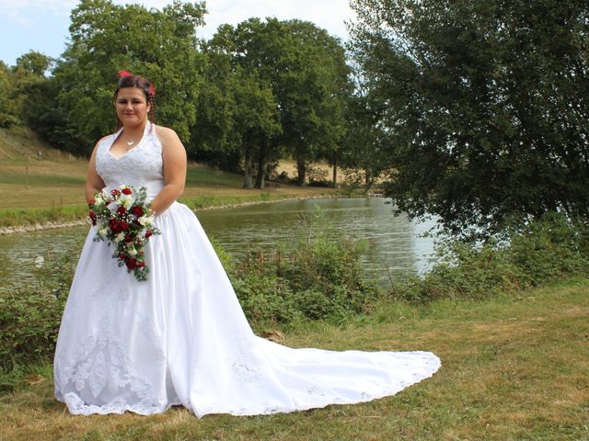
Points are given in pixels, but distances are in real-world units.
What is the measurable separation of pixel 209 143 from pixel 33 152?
17.4 metres

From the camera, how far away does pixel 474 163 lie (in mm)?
13930

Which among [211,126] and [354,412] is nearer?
[354,412]

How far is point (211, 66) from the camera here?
53094mm

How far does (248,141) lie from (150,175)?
53457 mm

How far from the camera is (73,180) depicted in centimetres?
4766

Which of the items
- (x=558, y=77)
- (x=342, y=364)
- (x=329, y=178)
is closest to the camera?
(x=342, y=364)

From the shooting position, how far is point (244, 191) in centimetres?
5247

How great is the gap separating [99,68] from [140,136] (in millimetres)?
43054

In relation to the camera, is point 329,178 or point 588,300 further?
point 329,178

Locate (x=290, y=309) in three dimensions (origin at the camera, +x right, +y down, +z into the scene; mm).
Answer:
(-51, 1094, 7918)

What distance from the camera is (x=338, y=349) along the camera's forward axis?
6.31 meters

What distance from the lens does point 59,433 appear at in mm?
4098

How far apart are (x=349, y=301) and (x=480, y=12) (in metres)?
7.55

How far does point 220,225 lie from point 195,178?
32660 mm

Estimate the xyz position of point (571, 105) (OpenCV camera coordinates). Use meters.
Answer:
(5.82, -2.43, 13.52)

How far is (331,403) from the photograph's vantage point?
444 cm

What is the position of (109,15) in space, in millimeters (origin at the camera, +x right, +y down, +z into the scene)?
(-12958, -14373, 44906)

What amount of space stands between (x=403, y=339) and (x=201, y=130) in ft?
156

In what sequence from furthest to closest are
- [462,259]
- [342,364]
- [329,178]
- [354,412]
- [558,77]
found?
[329,178] > [558,77] > [462,259] > [342,364] > [354,412]

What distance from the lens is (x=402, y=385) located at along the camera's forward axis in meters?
4.86

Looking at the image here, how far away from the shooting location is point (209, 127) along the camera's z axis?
5228 centimetres

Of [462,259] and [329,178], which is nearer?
[462,259]
